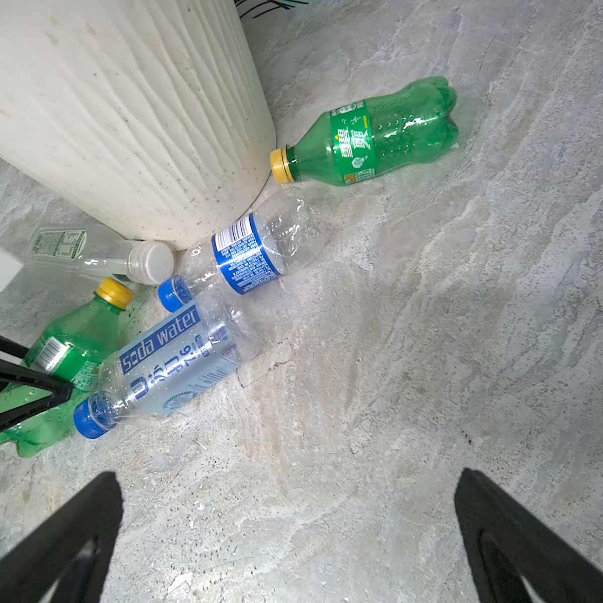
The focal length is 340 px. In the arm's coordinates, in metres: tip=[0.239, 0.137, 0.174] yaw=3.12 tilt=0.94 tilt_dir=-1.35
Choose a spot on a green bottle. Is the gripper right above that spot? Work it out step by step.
Green bottle: at (385, 132)
Going straight down, the gripper lands at: (358, 474)
Error right in the image ≈ 0.050 m
Error up in the image ≈ 0.234 m
Image right, in the arm's axes = (cos(yaw), sin(yaw)) = (cos(3.12), sin(3.12)) = (-1.000, 0.022)
Image up, in the arm's axes = (-sin(yaw), cos(yaw)) = (-0.022, -1.000)
Move = error right × image right + error up × image up = 0.050 × (-1.000, 0.022) + 0.234 × (-0.022, -1.000) = (-0.055, -0.233) m
New position = tip + move = (0.239, 0.137) + (-0.055, -0.233) = (0.184, -0.096) m
Distance to move = √((-0.055)² + (-0.233)²) = 0.239 m
Lined up (within 0.02 m)? 0.239 ≥ 0.02, so no
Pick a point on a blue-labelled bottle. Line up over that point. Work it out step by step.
Blue-labelled bottle: at (244, 249)
Going straight down, the gripper lands at: (358, 474)
Error right in the image ≈ -0.069 m
Error up in the image ≈ 0.154 m
Image right, in the arm's axes = (cos(yaw), sin(yaw)) = (cos(3.12), sin(3.12)) = (-1.000, 0.022)
Image up, in the arm's axes = (-sin(yaw), cos(yaw)) = (-0.022, -1.000)
Move = error right × image right + error up × image up = -0.069 × (-1.000, 0.022) + 0.154 × (-0.022, -1.000) = (0.066, -0.156) m
New position = tip + move = (0.239, 0.137) + (0.066, -0.156) = (0.305, -0.019) m
Distance to move = √(0.066² + (-0.156)²) = 0.169 m
Lined up already (within 0.02 m)? 0.169 ≥ 0.02, so no
